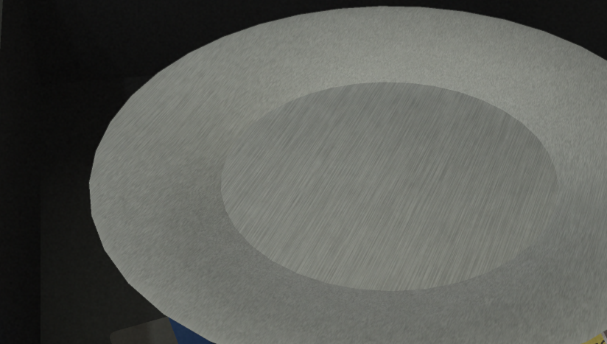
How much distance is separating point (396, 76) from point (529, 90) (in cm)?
6.1

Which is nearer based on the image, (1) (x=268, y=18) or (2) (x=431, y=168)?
(2) (x=431, y=168)

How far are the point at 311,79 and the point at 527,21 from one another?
0.191 m

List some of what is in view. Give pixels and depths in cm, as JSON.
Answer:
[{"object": "plate", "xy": [371, 185], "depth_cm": 38.1}]

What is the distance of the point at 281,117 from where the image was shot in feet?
1.381

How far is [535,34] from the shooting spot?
0.444m

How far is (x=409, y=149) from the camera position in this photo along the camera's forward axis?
0.398 m

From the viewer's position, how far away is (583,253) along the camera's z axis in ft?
1.100

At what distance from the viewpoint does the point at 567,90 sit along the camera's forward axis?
1.360ft

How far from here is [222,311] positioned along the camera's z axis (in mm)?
316

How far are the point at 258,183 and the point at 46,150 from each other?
0.188 metres

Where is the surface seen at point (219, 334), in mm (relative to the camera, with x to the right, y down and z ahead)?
(-27, 52, 305)

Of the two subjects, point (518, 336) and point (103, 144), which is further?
point (103, 144)

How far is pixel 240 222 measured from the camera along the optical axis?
366 mm

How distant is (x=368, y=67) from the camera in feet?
1.460

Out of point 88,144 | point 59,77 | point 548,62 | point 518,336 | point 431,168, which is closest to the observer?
point 518,336

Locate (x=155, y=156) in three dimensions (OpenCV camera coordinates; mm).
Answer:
(-61, -6, 389)

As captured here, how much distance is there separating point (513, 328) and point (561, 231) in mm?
60
